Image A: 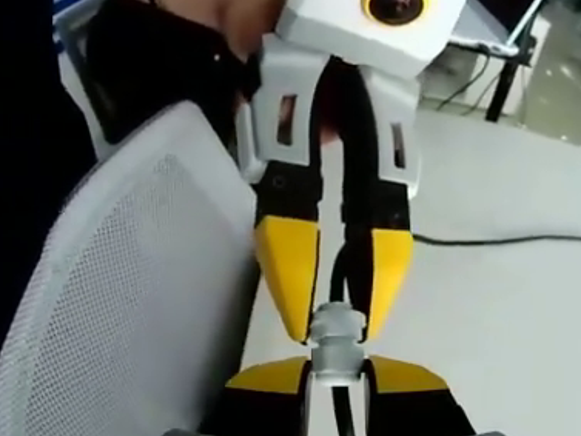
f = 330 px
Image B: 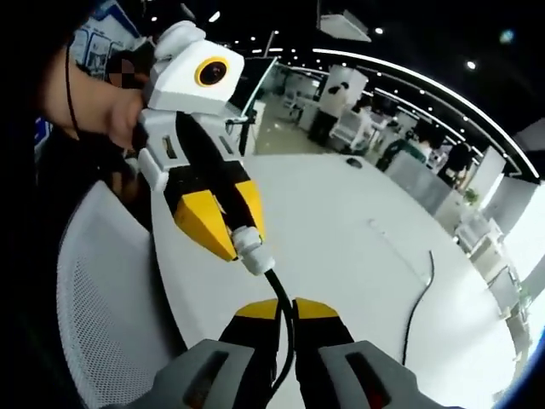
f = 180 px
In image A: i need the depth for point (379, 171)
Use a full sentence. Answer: The depth of point (379, 171) is 14.0 cm.
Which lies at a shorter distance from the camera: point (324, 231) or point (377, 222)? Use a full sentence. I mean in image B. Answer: Between point (324, 231) and point (377, 222), the one closer to the camera is point (324, 231).
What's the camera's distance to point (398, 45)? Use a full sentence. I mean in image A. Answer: The range from the camera to point (398, 45) is 12.7 cm.
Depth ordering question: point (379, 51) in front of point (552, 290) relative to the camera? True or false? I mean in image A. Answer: true
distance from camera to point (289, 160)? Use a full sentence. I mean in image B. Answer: The scene depth at point (289, 160) is 72.6 cm.
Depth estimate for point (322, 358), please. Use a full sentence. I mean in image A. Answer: The distance between the camera and point (322, 358) comes out to 11.0 cm.
